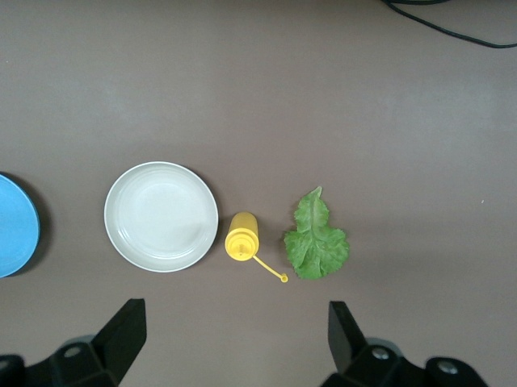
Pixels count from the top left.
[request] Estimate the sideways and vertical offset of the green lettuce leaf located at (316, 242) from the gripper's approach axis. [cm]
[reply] 11.7cm to the right, 7.4cm down
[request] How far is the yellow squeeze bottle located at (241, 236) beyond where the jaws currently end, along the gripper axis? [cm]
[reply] 26.5cm
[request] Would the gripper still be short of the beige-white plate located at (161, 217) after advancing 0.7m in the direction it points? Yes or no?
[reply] no
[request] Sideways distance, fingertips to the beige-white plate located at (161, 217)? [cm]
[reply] 16.3cm to the left
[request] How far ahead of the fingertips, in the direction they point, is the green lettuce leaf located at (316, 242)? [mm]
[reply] 402mm
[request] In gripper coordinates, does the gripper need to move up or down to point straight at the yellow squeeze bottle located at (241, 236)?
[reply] down
